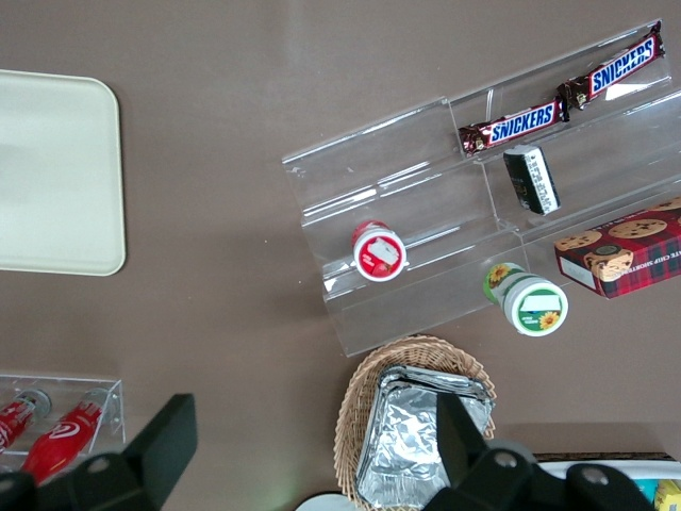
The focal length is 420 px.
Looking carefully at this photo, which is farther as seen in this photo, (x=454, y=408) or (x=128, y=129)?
(x=128, y=129)

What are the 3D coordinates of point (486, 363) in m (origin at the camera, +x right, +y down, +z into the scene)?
(0.213, 0.170, 0.645)

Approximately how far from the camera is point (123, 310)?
616 millimetres

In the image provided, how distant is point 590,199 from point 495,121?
194 mm

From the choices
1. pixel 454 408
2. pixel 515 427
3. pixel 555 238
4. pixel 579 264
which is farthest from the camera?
pixel 515 427

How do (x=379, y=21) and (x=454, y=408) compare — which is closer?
(x=454, y=408)

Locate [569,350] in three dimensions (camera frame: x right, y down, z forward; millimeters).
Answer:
(337, 149, 643)

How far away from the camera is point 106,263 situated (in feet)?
1.951

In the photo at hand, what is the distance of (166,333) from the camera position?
0.626m

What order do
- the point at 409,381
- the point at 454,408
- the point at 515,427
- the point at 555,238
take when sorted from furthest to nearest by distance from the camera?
the point at 515,427
the point at 409,381
the point at 555,238
the point at 454,408

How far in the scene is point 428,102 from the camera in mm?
552

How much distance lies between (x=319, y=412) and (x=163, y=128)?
470 millimetres

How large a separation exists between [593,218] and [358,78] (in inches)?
14.38

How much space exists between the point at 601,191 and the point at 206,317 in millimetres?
582

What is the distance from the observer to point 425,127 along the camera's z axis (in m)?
0.558

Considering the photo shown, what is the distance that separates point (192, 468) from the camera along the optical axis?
679 millimetres

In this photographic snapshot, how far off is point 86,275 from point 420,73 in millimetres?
535

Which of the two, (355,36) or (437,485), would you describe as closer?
(355,36)

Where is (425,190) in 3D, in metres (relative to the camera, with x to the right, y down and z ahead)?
(0.107, -0.085, 0.577)

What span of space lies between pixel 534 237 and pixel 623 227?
12.8 centimetres

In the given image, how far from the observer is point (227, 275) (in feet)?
1.989

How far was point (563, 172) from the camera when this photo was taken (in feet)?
1.883

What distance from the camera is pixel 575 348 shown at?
643 millimetres
